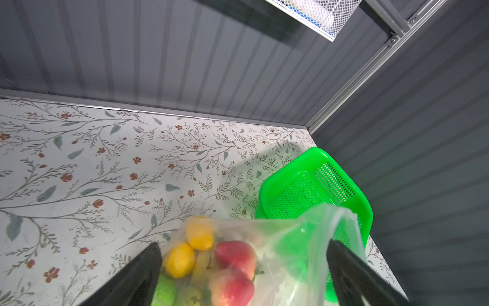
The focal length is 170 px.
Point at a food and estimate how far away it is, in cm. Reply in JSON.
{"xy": [179, 263], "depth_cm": 26.9}
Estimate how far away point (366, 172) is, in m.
0.685
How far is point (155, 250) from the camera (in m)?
0.088
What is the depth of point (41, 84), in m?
0.390
